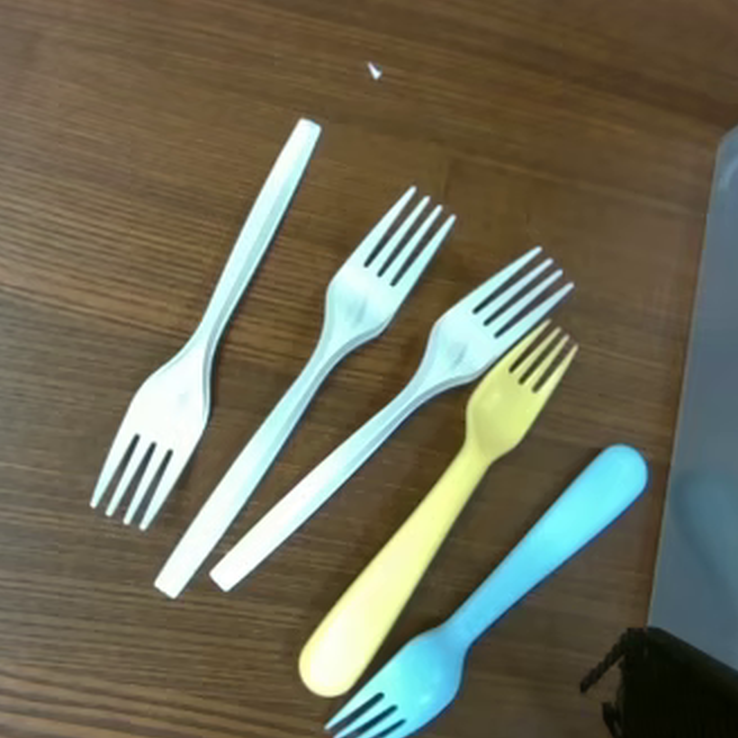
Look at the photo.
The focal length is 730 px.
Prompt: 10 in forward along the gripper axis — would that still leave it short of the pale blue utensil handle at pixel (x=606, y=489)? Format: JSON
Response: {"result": false}

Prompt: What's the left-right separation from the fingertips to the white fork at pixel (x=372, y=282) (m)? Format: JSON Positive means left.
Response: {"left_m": -0.037}

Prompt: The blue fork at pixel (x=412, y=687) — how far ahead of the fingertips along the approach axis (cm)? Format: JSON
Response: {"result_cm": 11.0}

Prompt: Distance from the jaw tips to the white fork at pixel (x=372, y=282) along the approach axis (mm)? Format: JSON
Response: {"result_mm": 196}

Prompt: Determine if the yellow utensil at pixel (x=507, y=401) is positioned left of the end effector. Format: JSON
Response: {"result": false}

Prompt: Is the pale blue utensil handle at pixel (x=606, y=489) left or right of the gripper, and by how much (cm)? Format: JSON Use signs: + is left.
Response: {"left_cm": -12.6}

